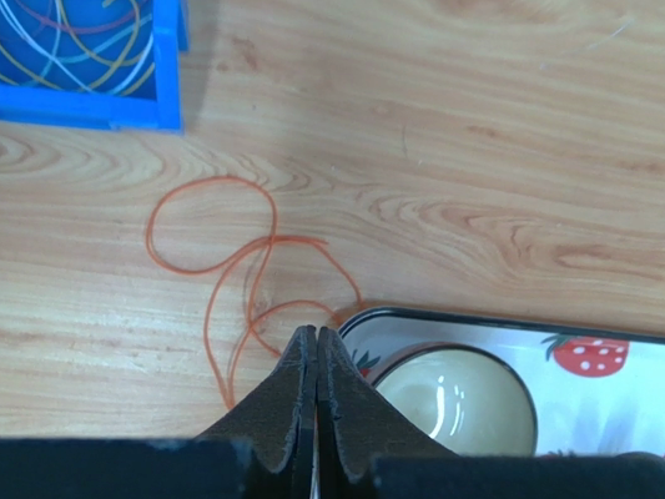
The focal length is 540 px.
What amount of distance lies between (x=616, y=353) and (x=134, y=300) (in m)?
0.38

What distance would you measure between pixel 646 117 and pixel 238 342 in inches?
14.60

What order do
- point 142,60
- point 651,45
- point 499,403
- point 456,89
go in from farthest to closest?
point 651,45, point 456,89, point 499,403, point 142,60

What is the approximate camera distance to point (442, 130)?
0.41 m

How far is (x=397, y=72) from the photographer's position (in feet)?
1.31

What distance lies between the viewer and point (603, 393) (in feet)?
1.46

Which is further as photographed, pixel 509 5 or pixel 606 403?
pixel 606 403

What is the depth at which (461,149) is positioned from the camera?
413 millimetres

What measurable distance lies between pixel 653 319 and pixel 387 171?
26.3 centimetres

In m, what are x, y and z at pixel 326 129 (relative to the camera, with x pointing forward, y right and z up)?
(0.392, -0.005, 0.086)

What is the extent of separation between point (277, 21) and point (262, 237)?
0.495 feet

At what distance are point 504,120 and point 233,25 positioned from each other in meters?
0.21

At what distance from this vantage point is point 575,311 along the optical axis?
17.29 inches

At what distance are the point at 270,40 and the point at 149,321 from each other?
214mm

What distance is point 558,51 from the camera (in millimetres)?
425

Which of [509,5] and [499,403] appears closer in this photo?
[499,403]

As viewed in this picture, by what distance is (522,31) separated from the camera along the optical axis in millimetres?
418

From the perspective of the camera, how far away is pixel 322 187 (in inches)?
15.48

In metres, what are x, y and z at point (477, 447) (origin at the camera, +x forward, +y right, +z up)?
(0.389, 0.106, -0.145)

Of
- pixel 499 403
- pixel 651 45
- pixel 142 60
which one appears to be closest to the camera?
pixel 142 60

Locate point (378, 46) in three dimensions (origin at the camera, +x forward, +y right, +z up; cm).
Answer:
(39.7, 3.3, 14.7)

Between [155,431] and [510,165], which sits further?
[510,165]

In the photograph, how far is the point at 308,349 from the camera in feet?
0.40
